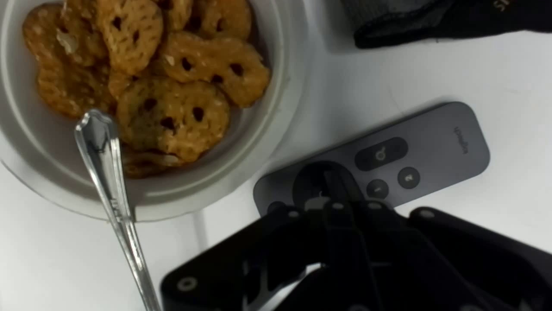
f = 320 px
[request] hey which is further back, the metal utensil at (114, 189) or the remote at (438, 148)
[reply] My answer is the remote.
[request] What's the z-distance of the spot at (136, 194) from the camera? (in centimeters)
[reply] Somewhere near 14.9 centimeters.
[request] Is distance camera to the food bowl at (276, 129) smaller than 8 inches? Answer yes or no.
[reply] Yes
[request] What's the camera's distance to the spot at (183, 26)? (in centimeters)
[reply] About 15.3 centimeters.
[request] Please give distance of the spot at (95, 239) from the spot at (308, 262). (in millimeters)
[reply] It's about 148 millimeters.
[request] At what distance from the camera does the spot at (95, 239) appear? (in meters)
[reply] About 0.201 meters.
